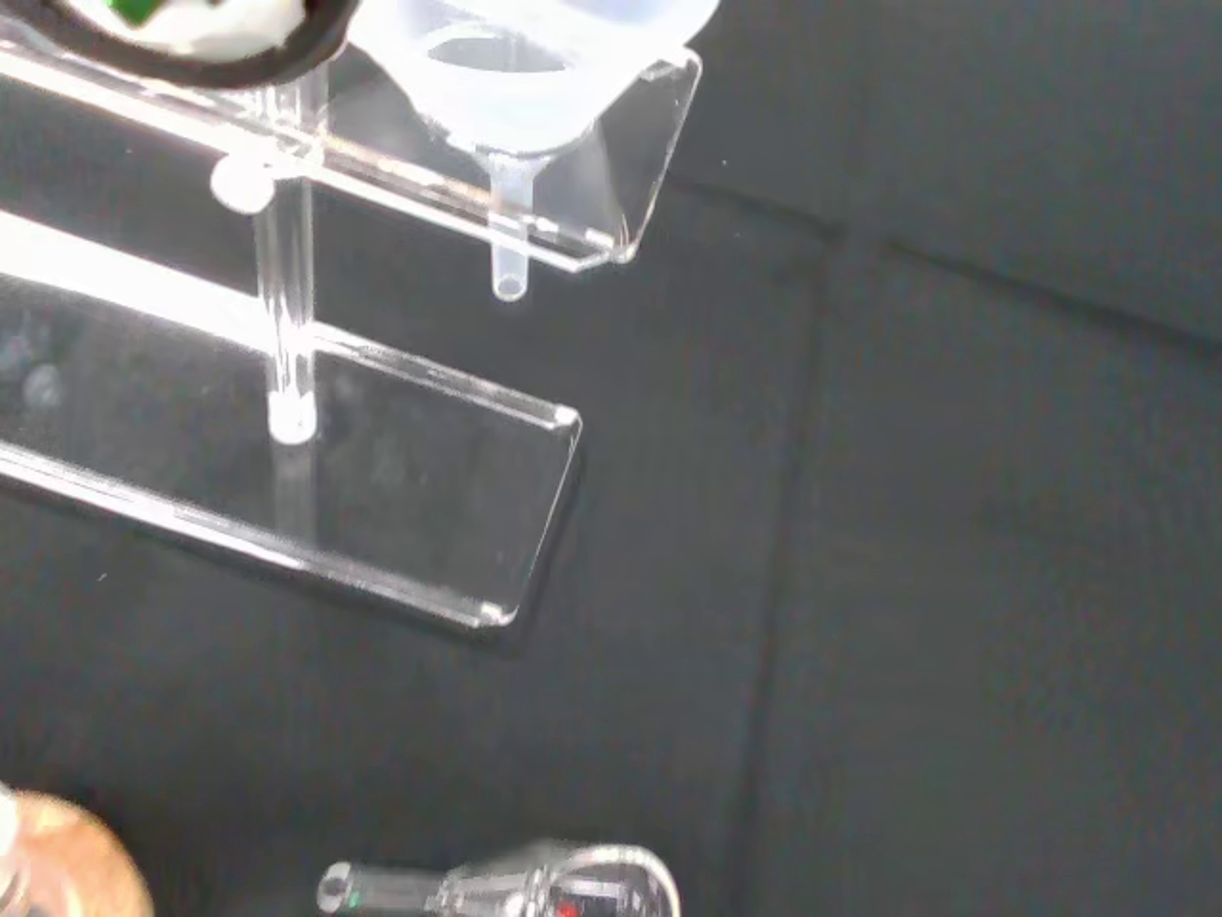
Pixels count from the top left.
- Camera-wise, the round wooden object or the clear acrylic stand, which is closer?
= round wooden object
